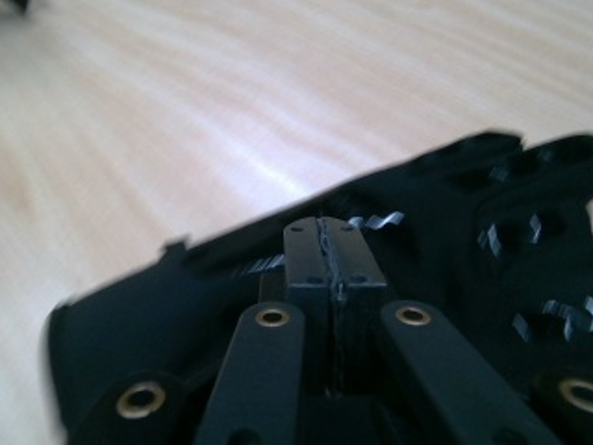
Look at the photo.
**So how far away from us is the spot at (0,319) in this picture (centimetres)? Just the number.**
14.8

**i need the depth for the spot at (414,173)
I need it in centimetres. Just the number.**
16.9

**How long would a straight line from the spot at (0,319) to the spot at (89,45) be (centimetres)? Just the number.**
16.5

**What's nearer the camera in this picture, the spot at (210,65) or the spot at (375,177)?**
spot at (375,177)

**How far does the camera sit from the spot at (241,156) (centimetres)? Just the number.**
18.4

